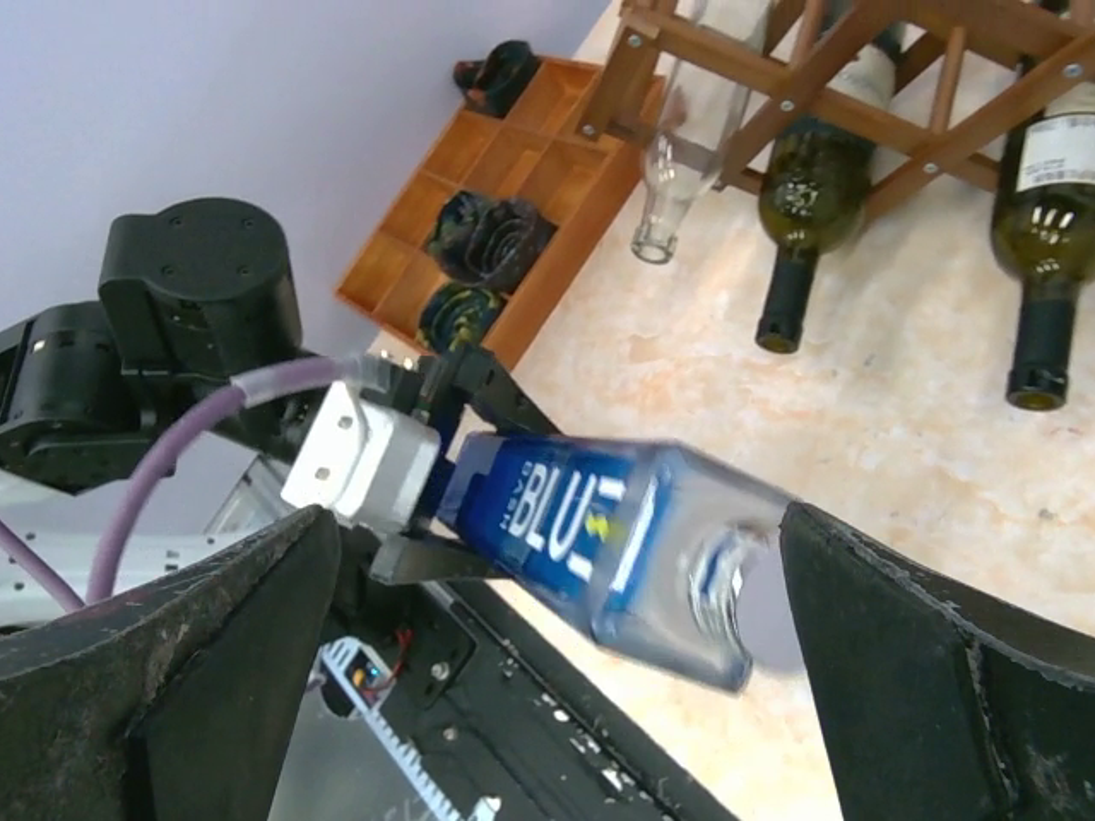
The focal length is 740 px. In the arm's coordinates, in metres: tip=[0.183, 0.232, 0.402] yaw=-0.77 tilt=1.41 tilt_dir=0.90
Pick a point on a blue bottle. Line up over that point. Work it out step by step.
Blue bottle: at (625, 525)
Spot straight below the gripper: (671, 591)
Gap right in the image: about -0.012 m
Gap up in the image: about 0.020 m
Image right, in the arm's axes = (cos(yaw), sin(yaw)) = (cos(-0.77), sin(-0.77)) = (0.718, -0.696)
Image up, in the arm's axes = (-sin(yaw), cos(yaw)) = (0.696, 0.718)
Move = gap right * image right + gap up * image up = -0.012 * (0.718, -0.696) + 0.020 * (0.696, 0.718) = (0.005, 0.023) m
Goal = tip + move = (0.183, 0.232) + (0.005, 0.023) = (0.188, 0.255) m
Distance to move = sqrt(0.005^2 + 0.023^2) = 0.024 m
Lined up to begin with (within 0.02 m)? 0.024 >= 0.02, so no
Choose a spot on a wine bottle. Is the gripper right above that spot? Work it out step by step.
Wine bottle: at (1075, 154)
Spot straight below the gripper: (671, 591)
Gap right in the image: about 0.177 m
Gap up in the image: about 0.269 m
Image right, in the arm's axes = (cos(yaw), sin(yaw)) = (cos(-0.77), sin(-0.77)) = (0.718, -0.696)
Image up, in the arm's axes = (-sin(yaw), cos(yaw)) = (0.696, 0.718)
Move = gap right * image right + gap up * image up = 0.177 * (0.718, -0.696) + 0.269 * (0.696, 0.718) = (0.314, 0.070) m
Goal = tip + move = (0.183, 0.232) + (0.314, 0.070) = (0.497, 0.302) m
Distance to move = sqrt(0.314^2 + 0.070^2) = 0.322 m
Lined up (within 0.02 m)? 0.322 >= 0.02, so no
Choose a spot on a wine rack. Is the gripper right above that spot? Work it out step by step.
Wine rack: at (998, 35)
Spot straight below the gripper: (671, 591)
Gap right in the image: about 0.150 m
Gap up in the image: about 0.307 m
Image right, in the arm's axes = (cos(yaw), sin(yaw)) = (cos(-0.77), sin(-0.77)) = (0.718, -0.696)
Image up, in the arm's axes = (-sin(yaw), cos(yaw)) = (0.696, 0.718)
Move = gap right * image right + gap up * image up = 0.150 * (0.718, -0.696) + 0.307 * (0.696, 0.718) = (0.321, 0.116) m
Goal = tip + move = (0.183, 0.232) + (0.321, 0.116) = (0.504, 0.348) m
Distance to move = sqrt(0.321^2 + 0.116^2) = 0.341 m
Lined up (within 0.02 m)? 0.341 >= 0.02, so no
